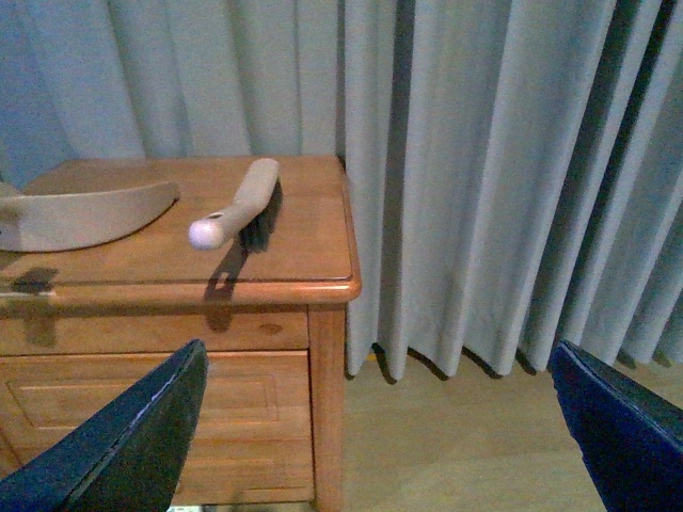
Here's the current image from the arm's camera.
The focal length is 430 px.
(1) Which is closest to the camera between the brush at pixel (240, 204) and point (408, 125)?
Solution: the brush at pixel (240, 204)
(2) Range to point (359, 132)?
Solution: 68.1 cm
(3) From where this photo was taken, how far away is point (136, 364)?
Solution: 46.4 cm
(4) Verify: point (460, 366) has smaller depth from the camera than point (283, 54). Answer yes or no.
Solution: no
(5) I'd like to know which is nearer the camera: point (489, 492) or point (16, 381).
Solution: point (16, 381)
